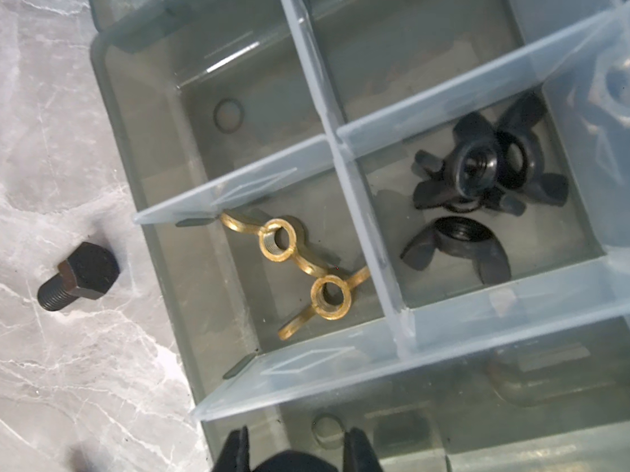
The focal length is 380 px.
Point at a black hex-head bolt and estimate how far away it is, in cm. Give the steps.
Position in the image: (89, 270)
Edges: (47, 310), (110, 252)
Span in the image = √((110 - 47)² + (310 - 252)²) = 86 px
Physical span ≈ 4.4 cm
Distance = focal length × physical span / span in the image = 380 × 4.4 / 86 = 19.4 cm
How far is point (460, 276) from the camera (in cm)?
15.1
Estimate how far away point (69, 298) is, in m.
0.192
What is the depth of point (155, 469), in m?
0.199
